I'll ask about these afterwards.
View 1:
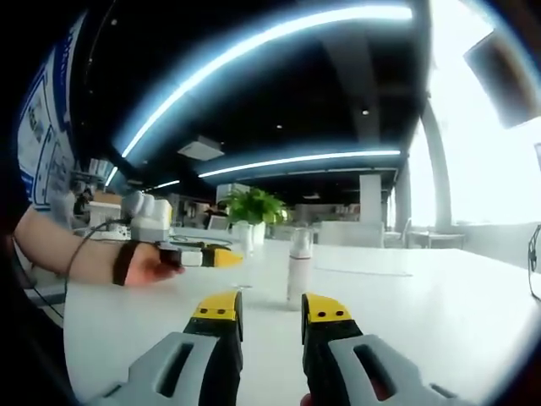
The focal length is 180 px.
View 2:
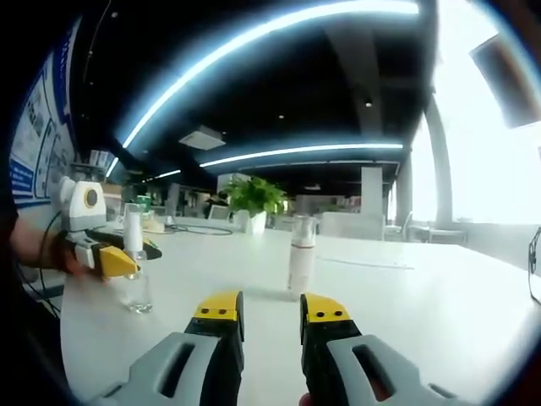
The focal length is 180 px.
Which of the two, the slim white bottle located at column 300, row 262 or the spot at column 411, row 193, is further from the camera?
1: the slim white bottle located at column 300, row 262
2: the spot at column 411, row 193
2

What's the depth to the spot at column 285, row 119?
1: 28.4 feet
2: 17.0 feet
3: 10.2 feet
3

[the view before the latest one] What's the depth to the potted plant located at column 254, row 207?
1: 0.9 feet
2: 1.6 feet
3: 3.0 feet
3

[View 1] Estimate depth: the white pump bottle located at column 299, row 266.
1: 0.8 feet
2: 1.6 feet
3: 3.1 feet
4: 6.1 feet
1

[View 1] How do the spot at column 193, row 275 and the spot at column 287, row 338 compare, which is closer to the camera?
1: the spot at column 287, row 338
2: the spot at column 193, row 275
1

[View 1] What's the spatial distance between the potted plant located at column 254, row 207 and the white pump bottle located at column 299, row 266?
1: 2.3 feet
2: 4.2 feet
1

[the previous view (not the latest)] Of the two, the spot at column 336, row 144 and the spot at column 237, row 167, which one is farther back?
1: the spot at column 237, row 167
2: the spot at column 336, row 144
1

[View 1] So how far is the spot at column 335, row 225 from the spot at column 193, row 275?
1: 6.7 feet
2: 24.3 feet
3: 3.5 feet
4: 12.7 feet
3

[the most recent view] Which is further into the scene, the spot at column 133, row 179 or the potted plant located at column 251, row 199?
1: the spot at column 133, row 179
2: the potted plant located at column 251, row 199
1

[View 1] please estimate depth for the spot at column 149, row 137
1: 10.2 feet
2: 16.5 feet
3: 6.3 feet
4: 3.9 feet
1

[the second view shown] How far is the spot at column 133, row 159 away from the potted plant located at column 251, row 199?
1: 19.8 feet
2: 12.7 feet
1

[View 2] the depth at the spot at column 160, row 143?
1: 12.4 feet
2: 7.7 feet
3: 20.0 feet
1

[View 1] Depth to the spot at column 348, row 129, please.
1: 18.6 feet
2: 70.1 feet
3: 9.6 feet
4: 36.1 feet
3

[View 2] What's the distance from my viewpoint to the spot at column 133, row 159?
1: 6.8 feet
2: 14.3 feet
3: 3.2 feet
2

